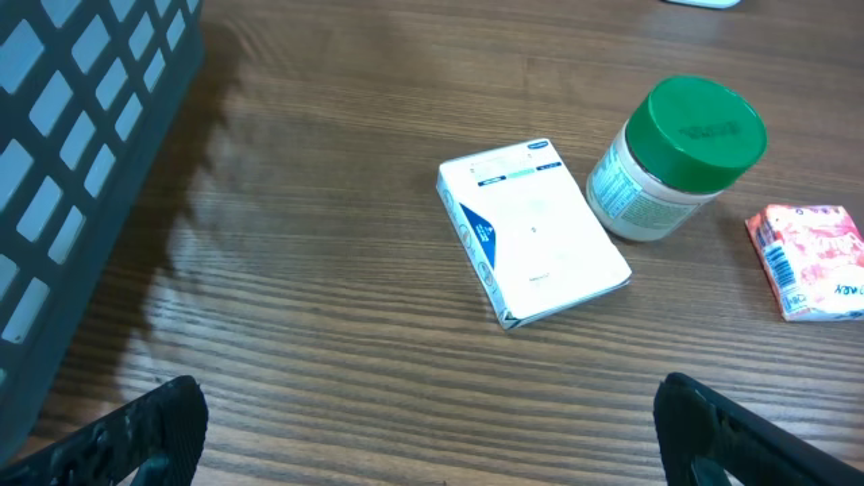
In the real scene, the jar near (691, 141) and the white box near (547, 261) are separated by 9.7 centimetres, point to point.
